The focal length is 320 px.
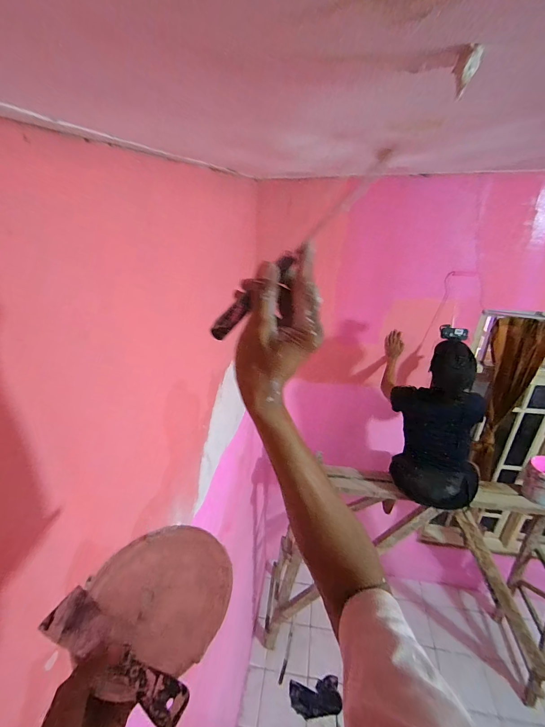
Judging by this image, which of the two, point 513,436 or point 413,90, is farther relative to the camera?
point 513,436

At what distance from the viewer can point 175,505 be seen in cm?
101.9

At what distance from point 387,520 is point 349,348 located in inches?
52.08

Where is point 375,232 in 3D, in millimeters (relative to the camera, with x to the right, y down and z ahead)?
(588, -750, 1829)

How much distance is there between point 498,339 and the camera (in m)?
1.898

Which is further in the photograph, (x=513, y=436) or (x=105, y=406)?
(x=513, y=436)

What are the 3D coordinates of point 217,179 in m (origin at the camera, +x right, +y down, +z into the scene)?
(-0.199, -0.672, 1.166)

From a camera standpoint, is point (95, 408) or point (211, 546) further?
point (95, 408)

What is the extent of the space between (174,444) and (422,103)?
1807 millimetres

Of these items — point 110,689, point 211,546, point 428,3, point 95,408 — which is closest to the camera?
point 110,689

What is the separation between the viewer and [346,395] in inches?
90.12

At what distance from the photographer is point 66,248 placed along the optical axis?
1.758 ft

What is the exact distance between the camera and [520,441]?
7.441ft

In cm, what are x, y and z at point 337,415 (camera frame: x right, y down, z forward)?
(49.0, 38.9, 239.3)

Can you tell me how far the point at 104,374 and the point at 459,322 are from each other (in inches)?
71.92

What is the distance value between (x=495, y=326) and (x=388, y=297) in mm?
652

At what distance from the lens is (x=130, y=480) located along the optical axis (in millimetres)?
761

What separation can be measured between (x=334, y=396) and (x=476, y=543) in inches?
45.51

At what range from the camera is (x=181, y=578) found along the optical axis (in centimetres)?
39.8

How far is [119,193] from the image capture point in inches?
25.62

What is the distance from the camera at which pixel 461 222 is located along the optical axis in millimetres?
1643

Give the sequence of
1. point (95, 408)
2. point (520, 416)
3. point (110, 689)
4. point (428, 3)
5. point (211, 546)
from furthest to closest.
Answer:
point (520, 416) > point (428, 3) > point (95, 408) > point (211, 546) > point (110, 689)

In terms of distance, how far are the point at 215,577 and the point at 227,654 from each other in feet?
7.873
